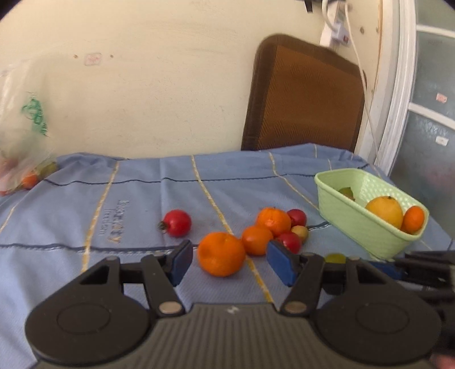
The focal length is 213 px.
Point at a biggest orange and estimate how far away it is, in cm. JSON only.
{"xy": [221, 253], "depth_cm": 16.8}
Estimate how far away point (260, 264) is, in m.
0.195
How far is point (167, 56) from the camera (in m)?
0.320
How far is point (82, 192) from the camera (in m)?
0.262
